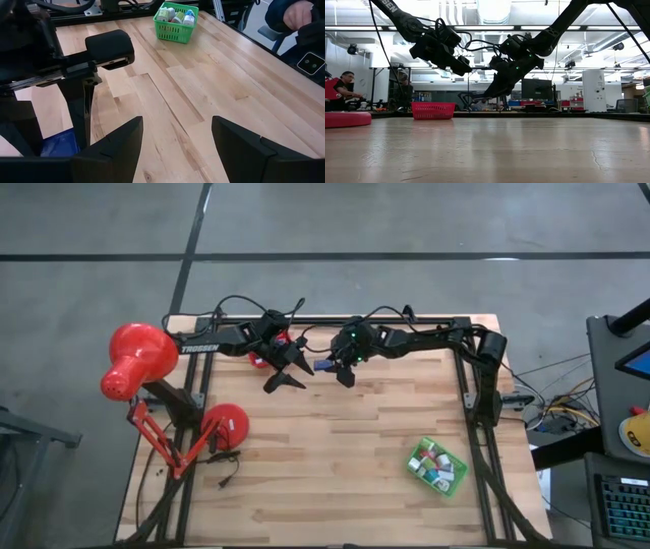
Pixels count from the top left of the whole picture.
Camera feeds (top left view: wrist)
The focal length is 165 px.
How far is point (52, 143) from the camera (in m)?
0.15
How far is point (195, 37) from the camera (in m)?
0.50
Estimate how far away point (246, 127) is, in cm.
28.7
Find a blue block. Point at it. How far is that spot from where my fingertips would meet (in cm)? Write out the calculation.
Where the fingertips would meet: pixel (179, 121), depth ≈ 11.0 cm
Blue block: pixel (60, 143), depth ≈ 15.2 cm
Forward = object depth − fingertip depth = 15.2 − 11.0 = 4.2 cm
Right of the fingertips ≈ -10.7 cm
Down from the fingertips ≈ 2.8 cm
Distance = √(forward² + right² + down²) = √(4.2² + (-10.7)² + 2.8²) = 11.8 cm
